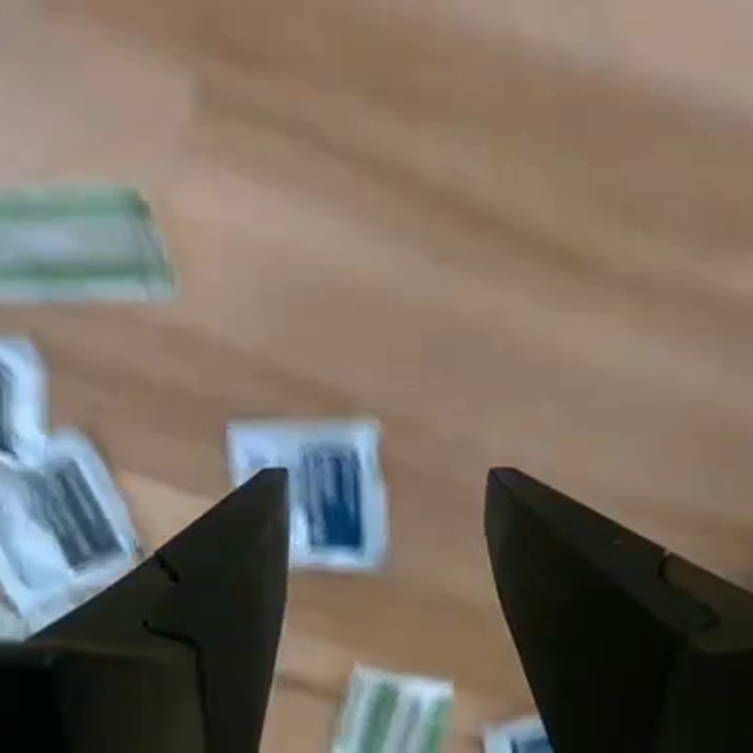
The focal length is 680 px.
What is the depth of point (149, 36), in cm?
19.9
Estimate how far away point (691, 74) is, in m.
0.186
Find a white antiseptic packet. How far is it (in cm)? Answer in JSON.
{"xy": [42, 511], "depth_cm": 22.7}
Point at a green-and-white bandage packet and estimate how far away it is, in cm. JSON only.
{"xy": [49, 241], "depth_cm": 21.3}
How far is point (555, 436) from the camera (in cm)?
20.8
